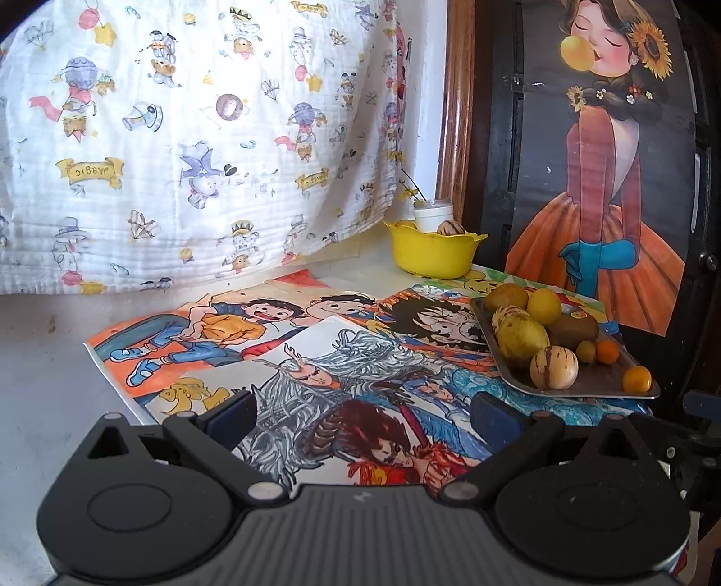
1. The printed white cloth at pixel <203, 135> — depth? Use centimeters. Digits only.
29.4
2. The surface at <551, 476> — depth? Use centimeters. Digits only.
5.8
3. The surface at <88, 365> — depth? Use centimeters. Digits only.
23.7
